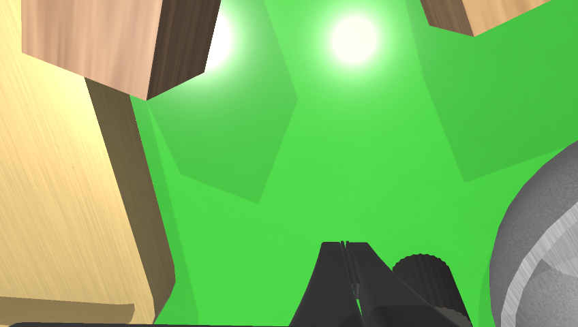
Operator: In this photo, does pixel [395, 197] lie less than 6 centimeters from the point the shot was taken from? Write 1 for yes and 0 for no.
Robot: 0
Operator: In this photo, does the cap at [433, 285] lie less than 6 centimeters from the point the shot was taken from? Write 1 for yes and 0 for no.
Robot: 0
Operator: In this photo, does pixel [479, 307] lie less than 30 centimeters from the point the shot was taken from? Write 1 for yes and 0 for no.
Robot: 1
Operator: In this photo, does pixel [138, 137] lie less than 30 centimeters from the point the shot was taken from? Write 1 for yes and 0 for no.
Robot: 1
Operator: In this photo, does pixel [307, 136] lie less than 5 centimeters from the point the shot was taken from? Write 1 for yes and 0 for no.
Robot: 0
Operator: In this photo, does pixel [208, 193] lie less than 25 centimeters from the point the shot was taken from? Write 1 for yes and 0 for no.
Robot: 1
